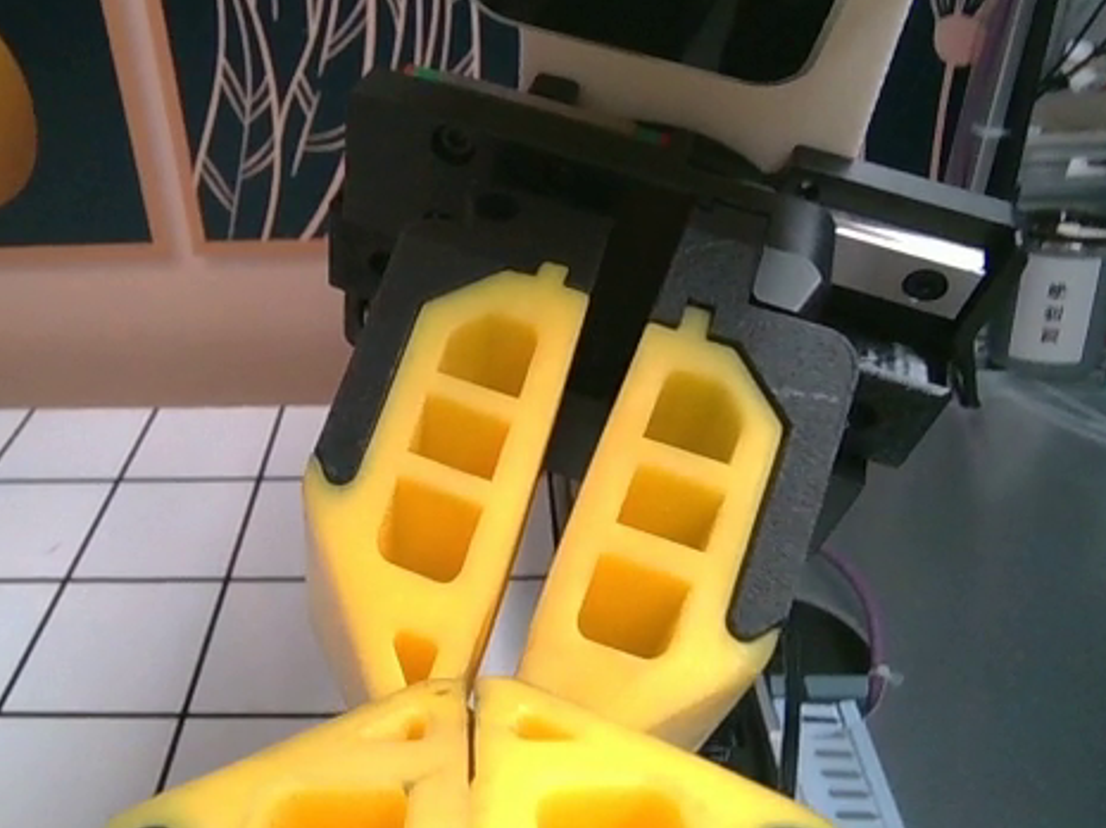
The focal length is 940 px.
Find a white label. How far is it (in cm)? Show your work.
Pixel: (1057, 291)
Edge pixels: (1044, 362), (1063, 259)
Size in the image = √((1063 - 1044)² + (362 - 259)²) = 105 px
Physical size ≈ 7.8 cm
Distance from the camera = focal length · physical size / size in the image = 940 · 7.8 / 105 = 69.8 cm
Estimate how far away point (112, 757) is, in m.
0.460
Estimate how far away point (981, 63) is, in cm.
62.4
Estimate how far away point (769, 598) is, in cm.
10.4
